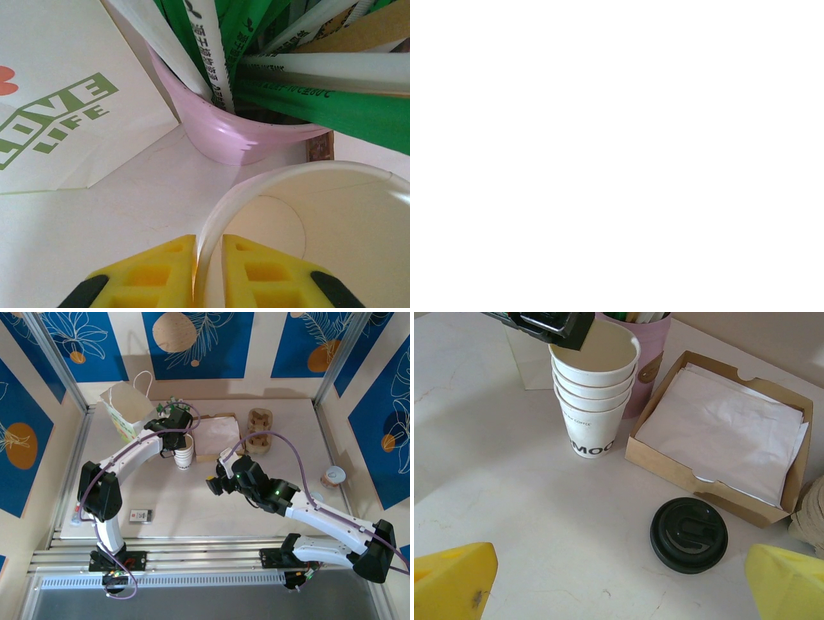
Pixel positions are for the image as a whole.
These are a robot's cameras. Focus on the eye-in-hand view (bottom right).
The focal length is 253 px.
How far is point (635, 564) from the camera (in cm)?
29.5
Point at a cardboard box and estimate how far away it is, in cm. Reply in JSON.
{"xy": [721, 440], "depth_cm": 36.3}
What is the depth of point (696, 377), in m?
0.421
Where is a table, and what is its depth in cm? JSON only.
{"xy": [511, 505], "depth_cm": 32.0}
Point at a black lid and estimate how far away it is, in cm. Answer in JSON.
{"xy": [689, 534], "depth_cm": 28.5}
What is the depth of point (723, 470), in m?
0.339
